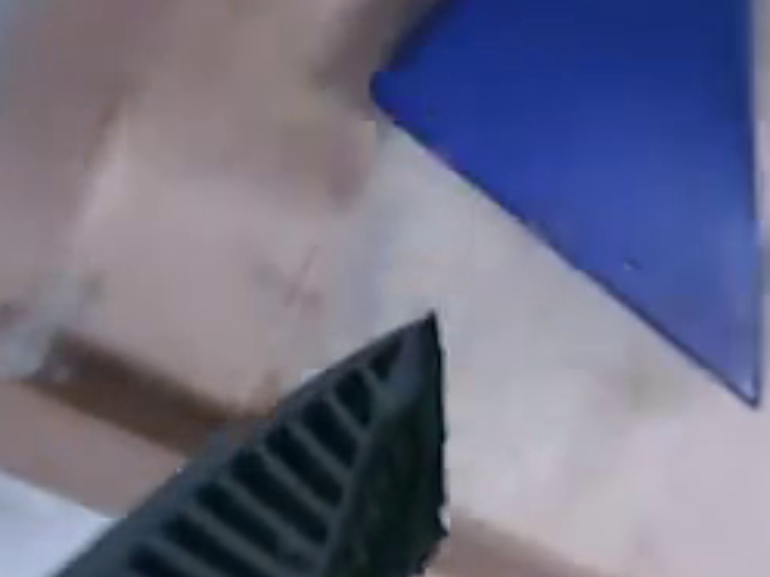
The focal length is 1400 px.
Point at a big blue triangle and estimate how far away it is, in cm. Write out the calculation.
Position in the image: (600, 44)
Edges: (391, 52), (751, 43)
Apparent size = sqrt((751 - 391)**2 + (52 - 43)**2) = 360 px
Physical size ~ 3.5 cm
Distance = focal length * physical size / apparent size = 1400 * 3.5 / 360 = 13.6 cm
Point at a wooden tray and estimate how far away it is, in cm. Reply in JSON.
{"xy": [156, 308], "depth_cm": 14.5}
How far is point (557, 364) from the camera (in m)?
0.148
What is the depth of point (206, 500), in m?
0.102
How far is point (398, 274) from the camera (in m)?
0.145
